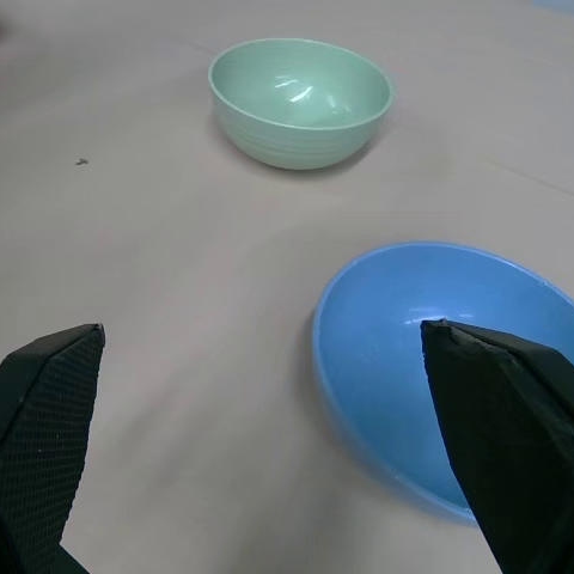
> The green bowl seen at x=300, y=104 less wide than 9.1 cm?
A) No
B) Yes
A
